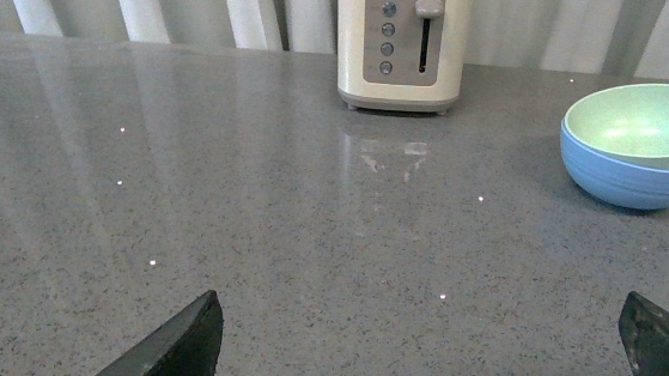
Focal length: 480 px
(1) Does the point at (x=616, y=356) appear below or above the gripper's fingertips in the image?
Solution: below
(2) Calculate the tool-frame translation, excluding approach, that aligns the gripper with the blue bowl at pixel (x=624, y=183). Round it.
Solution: 20 centimeters right, then 11 centimeters down
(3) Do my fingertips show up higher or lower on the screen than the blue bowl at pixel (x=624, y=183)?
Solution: lower
